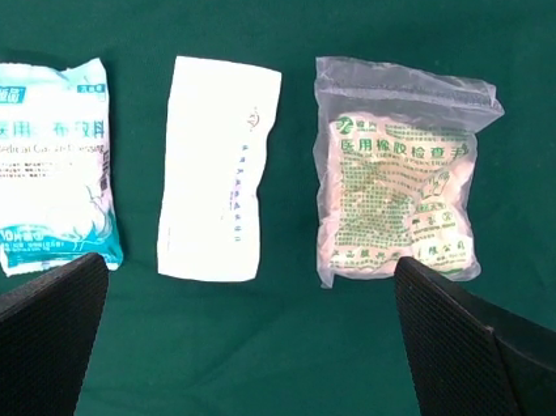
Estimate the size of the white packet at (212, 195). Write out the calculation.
Actual size ≈ 11.5 cm
Opposite edges: (202, 280), (228, 62)
Size in pixels = √((228 - 202)² + (280 - 62)²) = 220 px
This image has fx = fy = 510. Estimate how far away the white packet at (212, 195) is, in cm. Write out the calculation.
Distance = focal length × actual size / size in pixels = 510 × 11.5 / 220 = 26.7 cm
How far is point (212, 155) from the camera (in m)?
0.26
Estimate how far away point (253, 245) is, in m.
0.27
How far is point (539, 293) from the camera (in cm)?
29.5
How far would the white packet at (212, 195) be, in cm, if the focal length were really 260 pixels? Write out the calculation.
Distance = focal length × actual size / size in pixels = 260 × 11.5 / 220 = 13.6 cm
